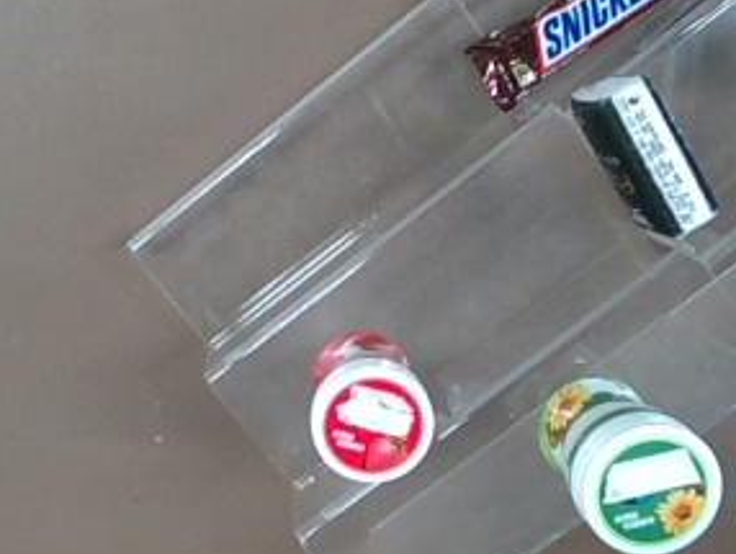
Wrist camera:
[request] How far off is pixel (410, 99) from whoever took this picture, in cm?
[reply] 58.7 cm.
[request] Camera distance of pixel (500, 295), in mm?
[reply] I'd say 608 mm.
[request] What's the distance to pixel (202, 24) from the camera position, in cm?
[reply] It's about 57.3 cm away.
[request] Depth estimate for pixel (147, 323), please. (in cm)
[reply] 60.0 cm or so.
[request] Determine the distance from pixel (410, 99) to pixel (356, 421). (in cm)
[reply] approx 24.5 cm
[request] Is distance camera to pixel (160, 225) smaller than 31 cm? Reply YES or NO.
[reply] NO
